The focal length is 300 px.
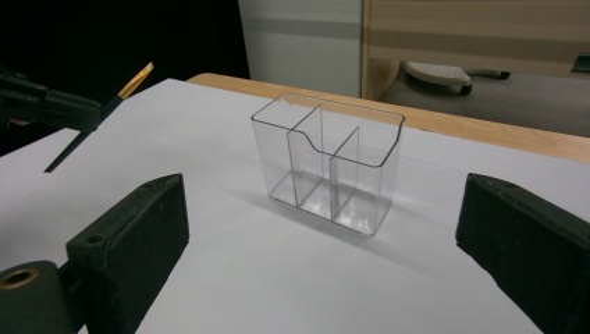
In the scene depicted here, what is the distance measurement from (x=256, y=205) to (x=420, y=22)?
1.272 meters

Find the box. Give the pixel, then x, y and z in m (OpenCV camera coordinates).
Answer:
[327, 160], at (0.028, -0.005, 0.254)

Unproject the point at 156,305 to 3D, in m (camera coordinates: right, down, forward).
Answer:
(-0.115, 0.115, 0.250)

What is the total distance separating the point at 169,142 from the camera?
1.506ft

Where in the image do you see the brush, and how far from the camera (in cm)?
[105, 110], 27.6 cm

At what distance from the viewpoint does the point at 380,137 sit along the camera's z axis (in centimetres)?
27.6

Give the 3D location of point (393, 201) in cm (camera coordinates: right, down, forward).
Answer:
(10.3, 3.6, 31.7)

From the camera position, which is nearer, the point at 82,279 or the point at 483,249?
the point at 82,279

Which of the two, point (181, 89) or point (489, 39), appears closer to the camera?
point (181, 89)

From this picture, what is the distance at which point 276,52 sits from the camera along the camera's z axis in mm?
1681

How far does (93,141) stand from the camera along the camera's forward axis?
0.487 meters

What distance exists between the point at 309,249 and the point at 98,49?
1.375m

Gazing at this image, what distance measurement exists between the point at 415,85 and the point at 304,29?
2.612ft

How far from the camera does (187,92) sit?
1.998ft

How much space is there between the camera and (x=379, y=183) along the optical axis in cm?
24.0

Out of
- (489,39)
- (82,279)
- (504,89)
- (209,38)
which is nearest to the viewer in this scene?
(82,279)

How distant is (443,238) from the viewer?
27.3 cm

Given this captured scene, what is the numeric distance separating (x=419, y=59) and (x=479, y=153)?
114.9cm

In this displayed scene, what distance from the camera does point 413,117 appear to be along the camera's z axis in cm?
48.0
